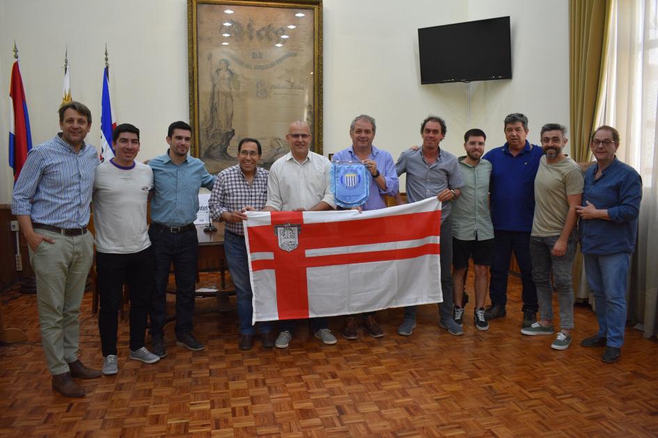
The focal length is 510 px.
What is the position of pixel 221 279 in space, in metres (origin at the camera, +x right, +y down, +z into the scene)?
(-0.86, 0.48, 4.08)

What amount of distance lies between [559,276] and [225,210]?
2.23 meters

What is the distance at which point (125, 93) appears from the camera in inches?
216

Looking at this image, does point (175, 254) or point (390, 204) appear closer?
point (175, 254)

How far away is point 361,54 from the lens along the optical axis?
5.96 metres

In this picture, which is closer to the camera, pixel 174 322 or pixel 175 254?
pixel 175 254

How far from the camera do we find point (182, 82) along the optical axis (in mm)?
5602

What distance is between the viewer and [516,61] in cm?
544

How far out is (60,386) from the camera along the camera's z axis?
2664 millimetres

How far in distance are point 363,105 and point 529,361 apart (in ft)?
12.3

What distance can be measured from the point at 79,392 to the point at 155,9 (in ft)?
14.0

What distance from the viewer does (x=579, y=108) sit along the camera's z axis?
4.34 m

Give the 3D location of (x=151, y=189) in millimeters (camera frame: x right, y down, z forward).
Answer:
(-1069, -178, 3066)

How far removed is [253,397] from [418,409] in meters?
0.84

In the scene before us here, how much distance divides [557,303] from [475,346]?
1.48m

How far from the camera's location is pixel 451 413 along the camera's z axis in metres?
2.46

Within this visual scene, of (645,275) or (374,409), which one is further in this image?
(645,275)

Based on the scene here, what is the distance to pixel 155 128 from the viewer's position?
559cm

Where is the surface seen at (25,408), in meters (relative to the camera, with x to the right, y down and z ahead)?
(-1.50, 0.94, 2.51)

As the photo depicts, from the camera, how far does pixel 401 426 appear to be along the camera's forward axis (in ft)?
7.68

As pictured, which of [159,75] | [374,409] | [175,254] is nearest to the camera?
[374,409]

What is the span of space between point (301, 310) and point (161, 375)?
0.94m

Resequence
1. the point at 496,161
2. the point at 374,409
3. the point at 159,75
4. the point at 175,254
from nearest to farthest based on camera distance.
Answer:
the point at 374,409, the point at 175,254, the point at 496,161, the point at 159,75
